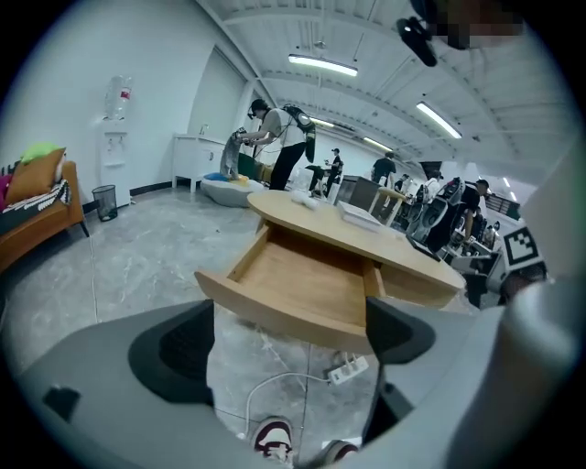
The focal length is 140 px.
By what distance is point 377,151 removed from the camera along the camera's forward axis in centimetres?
450.5

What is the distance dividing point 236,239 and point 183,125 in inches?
81.95

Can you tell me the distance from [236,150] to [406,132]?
475.8 centimetres

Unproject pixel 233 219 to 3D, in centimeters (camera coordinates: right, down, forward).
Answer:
(-58.2, -13.9, 129.8)

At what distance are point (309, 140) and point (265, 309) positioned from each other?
5.660ft

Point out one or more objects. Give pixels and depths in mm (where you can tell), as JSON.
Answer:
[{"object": "drawer", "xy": [301, 284], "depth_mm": 330}, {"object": "orange sofa", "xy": [36, 215]}]

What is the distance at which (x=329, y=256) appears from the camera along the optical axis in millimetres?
452

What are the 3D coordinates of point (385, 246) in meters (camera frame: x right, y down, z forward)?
(0.303, 0.043, 0.397)

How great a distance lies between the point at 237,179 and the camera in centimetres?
185.7

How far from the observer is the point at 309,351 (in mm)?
445

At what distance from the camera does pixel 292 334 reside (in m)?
0.22

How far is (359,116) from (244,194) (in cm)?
450.8

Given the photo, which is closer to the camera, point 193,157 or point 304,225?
point 304,225

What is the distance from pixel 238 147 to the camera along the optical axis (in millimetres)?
1560

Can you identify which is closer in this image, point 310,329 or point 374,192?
point 310,329

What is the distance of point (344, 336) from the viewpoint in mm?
186

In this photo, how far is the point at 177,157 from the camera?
1494 mm

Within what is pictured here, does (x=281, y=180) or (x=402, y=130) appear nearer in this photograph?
(x=281, y=180)
